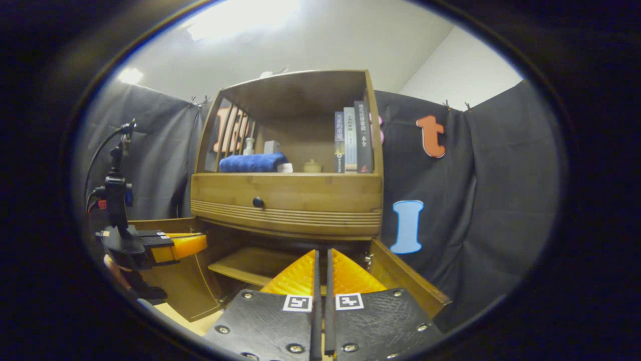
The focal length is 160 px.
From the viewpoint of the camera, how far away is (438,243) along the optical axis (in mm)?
631

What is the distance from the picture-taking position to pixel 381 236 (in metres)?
0.671

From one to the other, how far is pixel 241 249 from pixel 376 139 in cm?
72.6

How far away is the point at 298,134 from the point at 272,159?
0.384 m

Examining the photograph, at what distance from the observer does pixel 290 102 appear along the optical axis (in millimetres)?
593

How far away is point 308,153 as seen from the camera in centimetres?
71.3

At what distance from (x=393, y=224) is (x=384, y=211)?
3.39 inches

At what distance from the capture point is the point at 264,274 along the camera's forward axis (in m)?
0.453

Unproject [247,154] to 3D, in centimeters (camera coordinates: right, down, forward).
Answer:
(-29.8, -14.1, 59.4)

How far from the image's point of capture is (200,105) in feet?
2.245

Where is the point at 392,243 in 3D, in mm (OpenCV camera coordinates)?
(346, 319, 662)

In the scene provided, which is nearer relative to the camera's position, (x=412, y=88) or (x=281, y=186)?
(x=281, y=186)

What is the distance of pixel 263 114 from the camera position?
690mm

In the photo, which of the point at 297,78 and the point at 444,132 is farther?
the point at 444,132

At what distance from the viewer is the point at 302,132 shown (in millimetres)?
726

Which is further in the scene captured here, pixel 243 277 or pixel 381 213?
pixel 243 277

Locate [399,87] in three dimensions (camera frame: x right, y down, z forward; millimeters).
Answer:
(1260, -1749, 1868)

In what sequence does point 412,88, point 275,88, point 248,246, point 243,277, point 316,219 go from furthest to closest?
point 412,88, point 248,246, point 275,88, point 243,277, point 316,219

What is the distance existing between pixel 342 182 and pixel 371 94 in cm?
32.4

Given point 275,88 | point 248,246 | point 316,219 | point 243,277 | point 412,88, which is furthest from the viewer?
point 412,88

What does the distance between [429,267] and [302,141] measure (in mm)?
1038

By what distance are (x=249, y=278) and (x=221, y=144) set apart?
1.877 feet

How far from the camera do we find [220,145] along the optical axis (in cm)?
52.8
